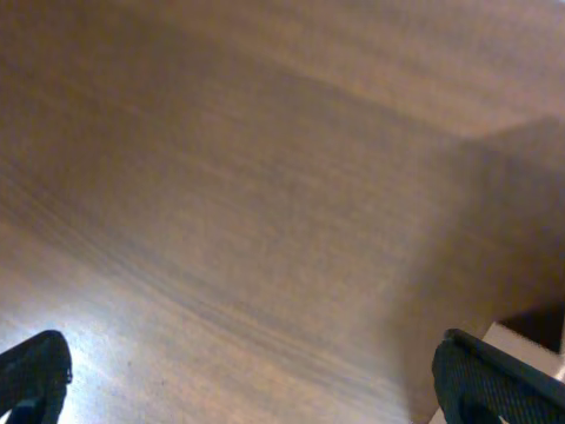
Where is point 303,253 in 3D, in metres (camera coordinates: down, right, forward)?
(0.041, 0.020, 0.381)

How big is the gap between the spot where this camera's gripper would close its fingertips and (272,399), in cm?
32.3

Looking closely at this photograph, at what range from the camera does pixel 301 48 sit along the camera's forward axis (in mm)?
389

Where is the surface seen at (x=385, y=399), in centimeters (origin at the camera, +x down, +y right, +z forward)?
(17.9, 9.7, 36.8)

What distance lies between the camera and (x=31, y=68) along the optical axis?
42.2cm

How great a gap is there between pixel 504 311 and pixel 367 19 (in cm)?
30.7

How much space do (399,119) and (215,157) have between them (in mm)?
186

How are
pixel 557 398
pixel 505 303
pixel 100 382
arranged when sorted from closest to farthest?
pixel 557 398 < pixel 505 303 < pixel 100 382

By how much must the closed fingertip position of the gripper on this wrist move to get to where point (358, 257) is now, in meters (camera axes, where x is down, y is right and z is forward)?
(0.010, 0.080, 0.280)

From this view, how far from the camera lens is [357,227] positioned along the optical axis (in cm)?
37.6

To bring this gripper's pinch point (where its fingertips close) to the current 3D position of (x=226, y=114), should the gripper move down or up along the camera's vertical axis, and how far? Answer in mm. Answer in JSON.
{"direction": "up", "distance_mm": 135}

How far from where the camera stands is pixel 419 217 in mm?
371

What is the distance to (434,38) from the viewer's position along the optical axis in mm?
377

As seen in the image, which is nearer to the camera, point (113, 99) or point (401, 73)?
point (401, 73)

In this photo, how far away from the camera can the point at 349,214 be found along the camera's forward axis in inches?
14.87

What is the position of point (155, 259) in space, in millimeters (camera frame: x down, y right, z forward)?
(50, -134, 397)

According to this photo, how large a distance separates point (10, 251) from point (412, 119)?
45.8 centimetres

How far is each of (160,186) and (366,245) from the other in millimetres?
220

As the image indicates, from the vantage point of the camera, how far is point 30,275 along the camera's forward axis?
0.412m

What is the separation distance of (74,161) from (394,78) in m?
0.350

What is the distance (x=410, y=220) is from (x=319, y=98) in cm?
14.9

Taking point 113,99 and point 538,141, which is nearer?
point 538,141

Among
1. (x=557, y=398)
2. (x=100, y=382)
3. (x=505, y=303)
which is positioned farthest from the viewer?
(x=100, y=382)

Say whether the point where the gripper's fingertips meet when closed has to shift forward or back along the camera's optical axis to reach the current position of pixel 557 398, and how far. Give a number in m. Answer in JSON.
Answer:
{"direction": "back", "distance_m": 0.032}

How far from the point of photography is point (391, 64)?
37.9 cm

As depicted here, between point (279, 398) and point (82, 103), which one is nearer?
point (279, 398)

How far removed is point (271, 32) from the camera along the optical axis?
1.291 ft
